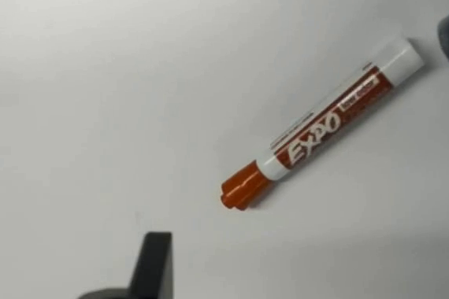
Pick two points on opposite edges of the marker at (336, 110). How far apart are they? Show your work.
Physical size ≈ 12.1 cm
Endpoints: (221, 202), (414, 48)
Size in pixels = sqrt((414 - 221)^2 + (202 - 48)^2) = 247 px
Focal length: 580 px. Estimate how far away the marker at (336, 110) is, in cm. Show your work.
Distance = focal length * physical size / size in pixels = 580 * 12.1 / 247 = 28.4 cm
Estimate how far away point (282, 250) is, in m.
0.316
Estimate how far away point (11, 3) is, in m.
0.330
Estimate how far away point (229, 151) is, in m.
0.312
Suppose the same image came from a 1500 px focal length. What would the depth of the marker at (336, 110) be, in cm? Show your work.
Distance = focal length * physical size / size in pixels = 1500 * 12.1 / 247 = 73.5 cm
